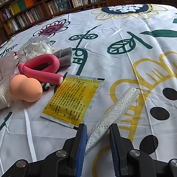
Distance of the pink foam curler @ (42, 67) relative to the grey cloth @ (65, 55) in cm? 4.2 cm.
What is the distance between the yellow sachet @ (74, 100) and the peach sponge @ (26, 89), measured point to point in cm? 6.8 cm.
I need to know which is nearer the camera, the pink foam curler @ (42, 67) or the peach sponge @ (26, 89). The peach sponge.
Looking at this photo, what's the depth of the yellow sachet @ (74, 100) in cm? 16.2 cm.
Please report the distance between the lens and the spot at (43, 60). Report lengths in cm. 20.2 cm.
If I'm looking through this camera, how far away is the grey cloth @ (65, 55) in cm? 21.7 cm.
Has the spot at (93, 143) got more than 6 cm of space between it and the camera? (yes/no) Yes.
